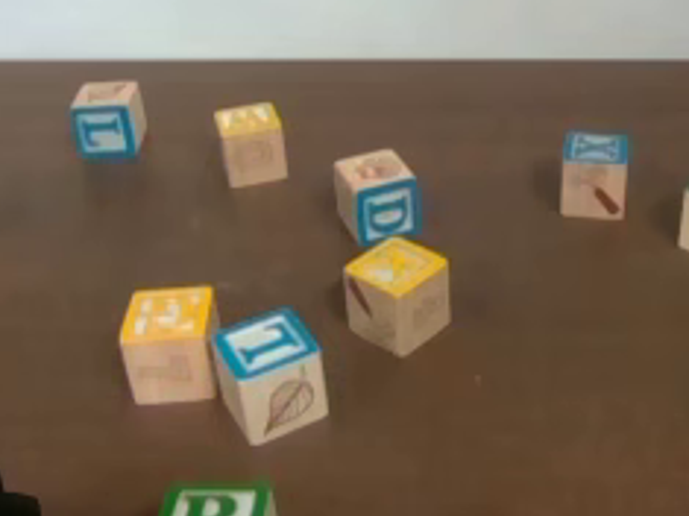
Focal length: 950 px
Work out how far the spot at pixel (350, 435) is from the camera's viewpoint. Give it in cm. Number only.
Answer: 35
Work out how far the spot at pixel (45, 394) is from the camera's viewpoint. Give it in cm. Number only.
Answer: 38
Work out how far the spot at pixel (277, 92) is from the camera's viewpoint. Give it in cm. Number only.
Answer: 59
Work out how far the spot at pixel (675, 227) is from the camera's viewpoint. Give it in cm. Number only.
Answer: 43
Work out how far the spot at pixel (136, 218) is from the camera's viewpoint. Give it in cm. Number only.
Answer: 48
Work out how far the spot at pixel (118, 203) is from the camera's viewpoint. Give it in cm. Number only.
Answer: 50
